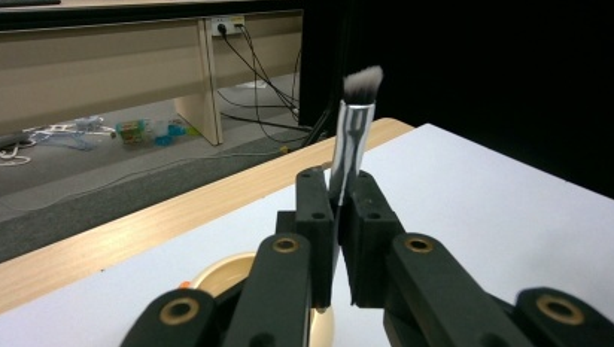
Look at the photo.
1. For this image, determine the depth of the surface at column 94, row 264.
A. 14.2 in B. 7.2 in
A
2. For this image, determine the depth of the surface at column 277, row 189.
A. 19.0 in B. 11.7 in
A
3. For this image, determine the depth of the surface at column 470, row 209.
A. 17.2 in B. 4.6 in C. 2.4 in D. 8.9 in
A
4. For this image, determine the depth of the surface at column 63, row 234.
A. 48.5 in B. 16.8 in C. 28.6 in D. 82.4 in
A
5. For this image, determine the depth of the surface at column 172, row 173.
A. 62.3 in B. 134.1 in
A
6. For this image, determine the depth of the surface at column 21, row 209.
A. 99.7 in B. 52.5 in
B
